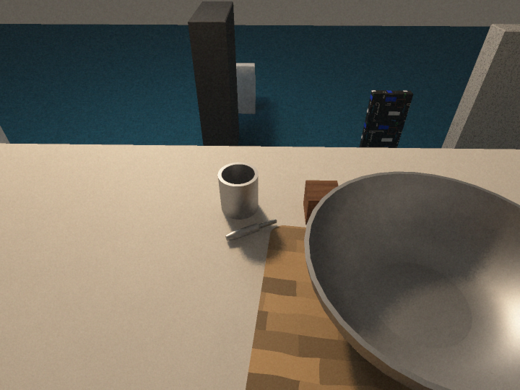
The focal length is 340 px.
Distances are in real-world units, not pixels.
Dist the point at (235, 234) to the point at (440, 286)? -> 16 centimeters
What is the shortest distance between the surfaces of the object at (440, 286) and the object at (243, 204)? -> 7 centimeters
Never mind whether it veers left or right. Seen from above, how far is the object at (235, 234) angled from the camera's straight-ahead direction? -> 64°
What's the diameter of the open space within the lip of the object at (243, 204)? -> 3 centimeters
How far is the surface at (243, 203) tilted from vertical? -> 1°
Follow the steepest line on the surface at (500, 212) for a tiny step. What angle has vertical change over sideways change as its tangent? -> 76°
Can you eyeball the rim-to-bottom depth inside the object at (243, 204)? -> 4 centimeters
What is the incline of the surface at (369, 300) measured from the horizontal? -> 6°
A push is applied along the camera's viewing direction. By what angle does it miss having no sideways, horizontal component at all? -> 50°
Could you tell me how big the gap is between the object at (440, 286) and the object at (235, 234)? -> 6 centimeters
